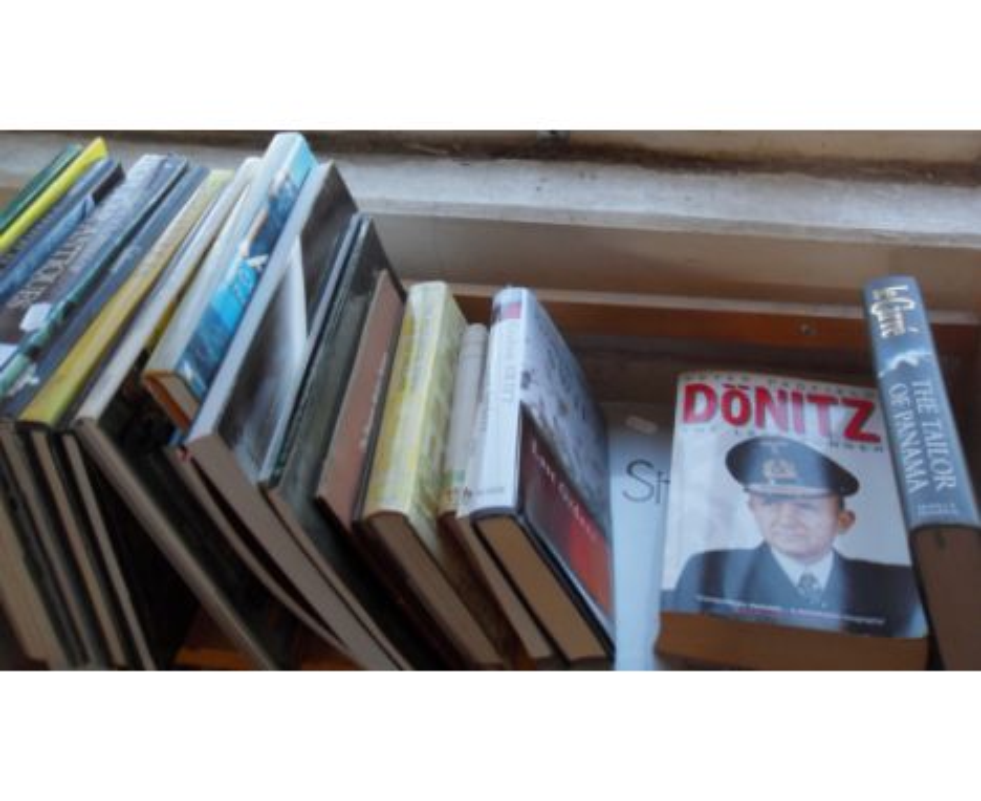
depth of the yellow book spine at (x=118, y=311): 1.09 meters
relative depth the spot at pixel (x=602, y=149) wrt the spot at pixel (x=328, y=500): 0.41 meters
the book spine at (x=242, y=275) depth estimate: 1.11 meters
depth to the spot at pixel (x=631, y=363): 1.50 meters
the spot at pixel (x=631, y=363) / the book spine at (x=242, y=275) distance: 0.52 meters
the spot at pixel (x=623, y=282) camera distance: 1.43 meters
